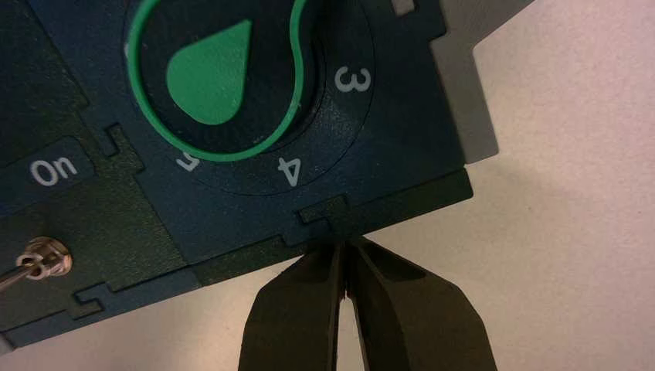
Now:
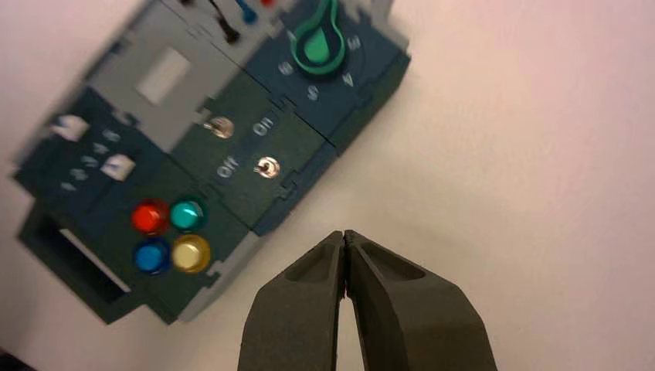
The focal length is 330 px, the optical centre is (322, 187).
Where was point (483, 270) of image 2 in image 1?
[609, 314]
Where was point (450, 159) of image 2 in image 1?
[601, 123]
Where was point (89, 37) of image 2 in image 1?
out of view
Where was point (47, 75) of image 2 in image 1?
out of view
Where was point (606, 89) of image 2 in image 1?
out of view
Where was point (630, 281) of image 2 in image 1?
out of view
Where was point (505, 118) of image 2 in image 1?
out of view
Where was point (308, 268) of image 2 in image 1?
on the gripper
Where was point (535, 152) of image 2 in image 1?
out of view
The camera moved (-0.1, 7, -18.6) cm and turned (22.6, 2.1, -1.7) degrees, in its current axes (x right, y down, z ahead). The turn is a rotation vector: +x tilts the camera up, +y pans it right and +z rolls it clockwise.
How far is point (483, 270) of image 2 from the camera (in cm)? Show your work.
Match in image 1: (609, 314)
Lens distortion: small
Without the rotation = (609, 314) rotated by (-22.6, -2.1, 1.7) degrees = (660, 504)
Disparity in y = 504 - 270 = 234 px
Pixels from centre = 504 - 187 = 317 px
Depth = (focal length × move down - pixels from centre × move ahead) / disparity = (330 × 7 - 317 × (-18.6)) / 234 = (2310 - (-5896.2)) / 234 = 8206.2 / 234 = 35.1 cm
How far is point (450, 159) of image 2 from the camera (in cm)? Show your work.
Match in image 1: (601, 123)
Lens distortion: small
Without the rotation = (601, 123) rotated by (-22.6, -2.1, 1.7) degrees = (583, 263)
Disparity in x = 583 - 450 = 133 px
Pixels from centre = 583 - 322 = 261 px
Depth = (focal length × move right - pixels from centre × move ahead) / disparity = (330 × (-0.1) - 261 × (-18.6)) / 133 = (-33 - (-4854.6)) / 133 = 4821.6 / 133 = 36.3 cm
